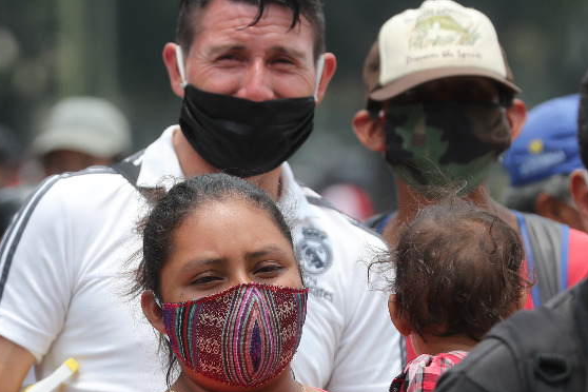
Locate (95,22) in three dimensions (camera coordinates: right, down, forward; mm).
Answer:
(-3888, -3392, 64987)

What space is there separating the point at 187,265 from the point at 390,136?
157 cm

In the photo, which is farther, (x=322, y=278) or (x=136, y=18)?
(x=136, y=18)

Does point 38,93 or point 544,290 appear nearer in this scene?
point 544,290

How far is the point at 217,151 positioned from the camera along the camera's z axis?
21.9 feet

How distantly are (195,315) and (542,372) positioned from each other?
1477 millimetres

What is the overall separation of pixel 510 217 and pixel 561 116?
258 centimetres

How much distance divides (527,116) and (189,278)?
2742 millimetres

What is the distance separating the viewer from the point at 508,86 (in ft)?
22.9

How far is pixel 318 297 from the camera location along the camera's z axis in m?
6.52

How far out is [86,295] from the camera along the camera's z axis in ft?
20.9

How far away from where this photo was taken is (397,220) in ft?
23.1

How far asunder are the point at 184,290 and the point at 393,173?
1.70 metres

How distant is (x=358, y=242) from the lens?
6.75m

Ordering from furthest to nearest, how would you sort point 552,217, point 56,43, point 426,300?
point 56,43 > point 552,217 > point 426,300

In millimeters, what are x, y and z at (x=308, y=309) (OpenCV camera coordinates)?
(28, 221, 6467)

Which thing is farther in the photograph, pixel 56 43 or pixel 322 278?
pixel 56 43

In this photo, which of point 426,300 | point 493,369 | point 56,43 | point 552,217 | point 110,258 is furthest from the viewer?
point 56,43

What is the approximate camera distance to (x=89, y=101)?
17204 millimetres

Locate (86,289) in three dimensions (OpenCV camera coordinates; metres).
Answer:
(-0.40, 0.18, 6.38)

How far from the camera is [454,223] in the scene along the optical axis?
510 cm

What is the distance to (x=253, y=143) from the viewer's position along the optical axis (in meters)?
6.70

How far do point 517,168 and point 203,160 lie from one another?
8.34 feet
